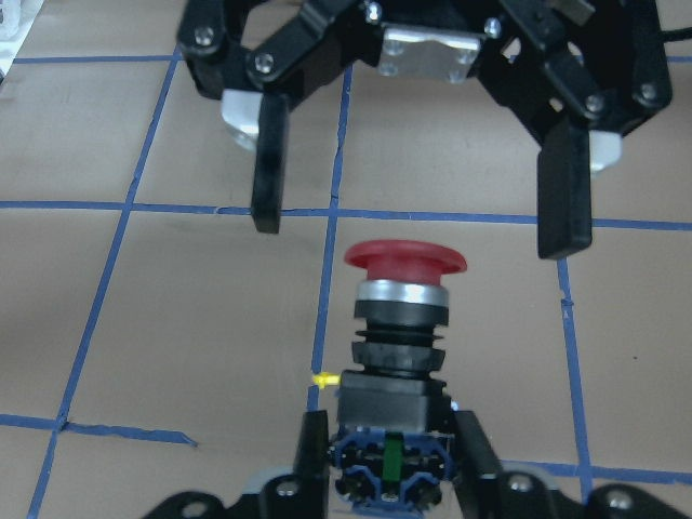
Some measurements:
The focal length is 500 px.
Estimate the camera's range to the spot at (270, 349).
That's 494 mm.
Distance of the spot at (222, 138) from the lens?
It's roughly 615 mm from the lens.
how far apart the spot at (270, 349) and the spot at (37, 101)
I get 485 mm.
Out of the spot at (321, 423) and the spot at (67, 25), which is closer in?
It's the spot at (321, 423).
What's the range from the camera to the spot at (22, 154)?
The camera is 628 mm from the spot at (22, 154).
